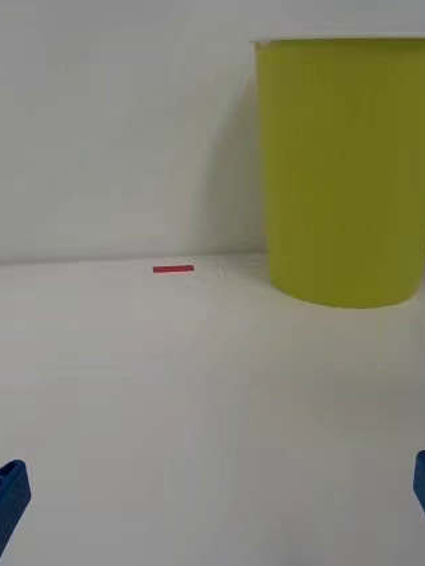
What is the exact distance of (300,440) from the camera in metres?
0.32

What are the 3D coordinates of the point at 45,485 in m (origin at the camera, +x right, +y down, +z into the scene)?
(-0.094, 0.115, 0.290)

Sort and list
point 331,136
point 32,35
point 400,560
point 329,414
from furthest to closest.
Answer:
point 32,35 → point 331,136 → point 329,414 → point 400,560

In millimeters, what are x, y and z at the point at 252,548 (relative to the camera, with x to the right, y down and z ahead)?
(20, 130, 246)

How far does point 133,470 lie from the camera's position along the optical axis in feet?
0.98

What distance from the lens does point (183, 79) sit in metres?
0.56

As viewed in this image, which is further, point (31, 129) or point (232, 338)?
point (31, 129)

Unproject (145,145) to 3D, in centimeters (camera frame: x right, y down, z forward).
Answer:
(-7.2, -14.8, 58.2)

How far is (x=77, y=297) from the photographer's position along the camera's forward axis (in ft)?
1.73

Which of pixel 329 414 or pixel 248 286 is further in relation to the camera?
pixel 248 286

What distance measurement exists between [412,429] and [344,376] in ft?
0.23

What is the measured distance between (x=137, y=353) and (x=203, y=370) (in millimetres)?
60

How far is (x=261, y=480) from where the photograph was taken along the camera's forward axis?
288 mm

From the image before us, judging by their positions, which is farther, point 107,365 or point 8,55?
point 8,55

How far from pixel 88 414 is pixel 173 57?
14.94 inches

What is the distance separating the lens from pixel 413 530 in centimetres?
25.2

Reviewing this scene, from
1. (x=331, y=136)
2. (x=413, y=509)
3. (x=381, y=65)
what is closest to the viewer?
(x=413, y=509)

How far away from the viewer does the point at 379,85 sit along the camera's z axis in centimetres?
39.7

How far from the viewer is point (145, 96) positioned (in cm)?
56.3

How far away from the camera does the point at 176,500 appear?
276mm

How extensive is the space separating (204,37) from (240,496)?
0.45 metres

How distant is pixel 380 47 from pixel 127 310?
0.30 meters

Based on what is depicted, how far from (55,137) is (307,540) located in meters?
0.48
